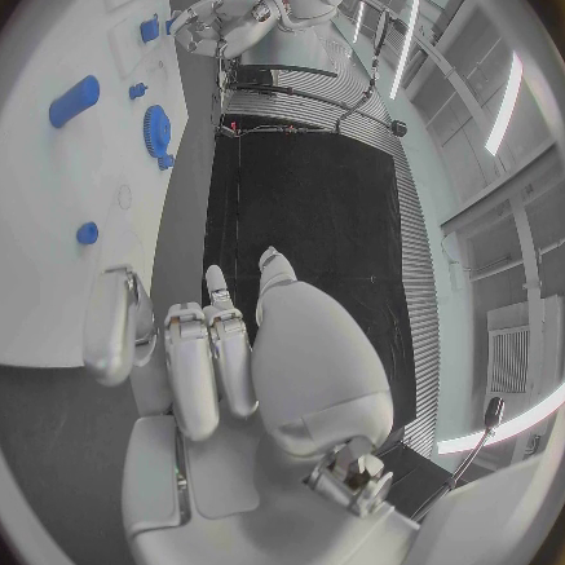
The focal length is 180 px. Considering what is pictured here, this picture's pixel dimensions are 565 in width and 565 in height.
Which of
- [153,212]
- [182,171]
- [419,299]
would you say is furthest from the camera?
[419,299]

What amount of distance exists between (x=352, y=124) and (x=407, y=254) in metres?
0.99

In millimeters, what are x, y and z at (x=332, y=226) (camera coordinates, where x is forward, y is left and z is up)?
(1062, -320, 280)

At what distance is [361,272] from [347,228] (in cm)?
24.9

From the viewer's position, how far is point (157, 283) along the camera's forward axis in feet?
0.80

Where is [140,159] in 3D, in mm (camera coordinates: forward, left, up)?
(155, 179, 127)

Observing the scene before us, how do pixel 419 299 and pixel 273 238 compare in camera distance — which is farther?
pixel 419 299

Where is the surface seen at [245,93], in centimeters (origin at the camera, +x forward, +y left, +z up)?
(101.2, 26.6, 115.2)

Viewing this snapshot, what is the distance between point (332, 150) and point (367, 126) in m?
0.65

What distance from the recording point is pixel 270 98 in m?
1.06

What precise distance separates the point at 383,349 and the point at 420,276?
706 millimetres

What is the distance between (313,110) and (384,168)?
2.208 ft

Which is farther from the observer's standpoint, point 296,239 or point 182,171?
point 296,239

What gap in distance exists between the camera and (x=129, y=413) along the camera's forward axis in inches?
5.81

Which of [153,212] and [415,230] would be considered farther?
[415,230]

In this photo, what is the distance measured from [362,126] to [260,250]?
134.2 cm

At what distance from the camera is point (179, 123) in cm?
24.9

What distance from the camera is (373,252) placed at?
3.687 ft

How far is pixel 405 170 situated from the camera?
1.39 m

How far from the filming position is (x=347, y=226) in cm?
108.4

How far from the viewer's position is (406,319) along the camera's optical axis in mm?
1109

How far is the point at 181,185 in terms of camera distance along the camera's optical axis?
325mm

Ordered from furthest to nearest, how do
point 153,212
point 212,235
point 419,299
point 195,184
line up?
1. point 419,299
2. point 212,235
3. point 195,184
4. point 153,212
